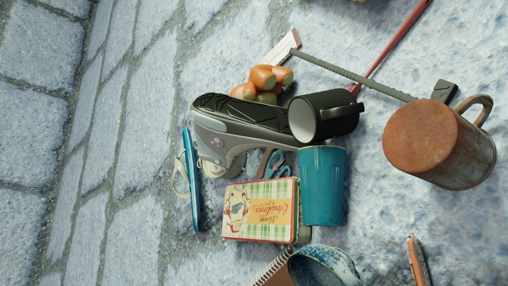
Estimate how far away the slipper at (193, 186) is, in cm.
92.0
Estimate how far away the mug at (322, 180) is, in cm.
58.1
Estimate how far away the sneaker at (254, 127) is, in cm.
70.4
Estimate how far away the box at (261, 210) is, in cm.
68.6
